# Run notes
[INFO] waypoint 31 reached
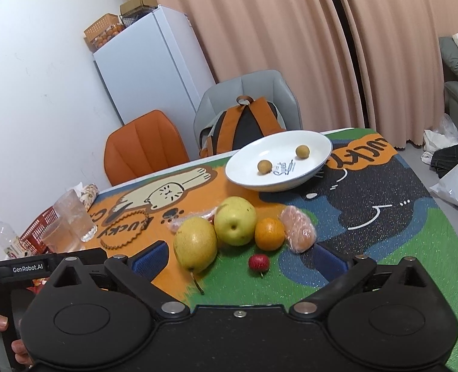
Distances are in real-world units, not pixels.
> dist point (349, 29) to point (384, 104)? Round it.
around 23 inches
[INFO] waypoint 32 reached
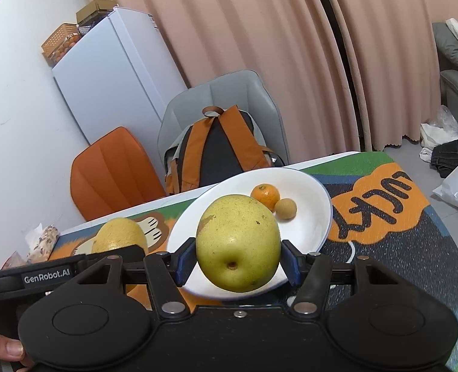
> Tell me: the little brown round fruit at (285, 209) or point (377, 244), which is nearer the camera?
point (377, 244)
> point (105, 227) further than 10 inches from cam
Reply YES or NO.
NO
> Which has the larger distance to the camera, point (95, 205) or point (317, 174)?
point (95, 205)
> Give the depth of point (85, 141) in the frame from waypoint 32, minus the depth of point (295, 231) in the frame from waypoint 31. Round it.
33 inches
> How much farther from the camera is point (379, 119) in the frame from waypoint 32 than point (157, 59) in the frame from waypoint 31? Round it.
8 inches
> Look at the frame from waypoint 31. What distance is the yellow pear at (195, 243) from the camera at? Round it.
around 10 inches
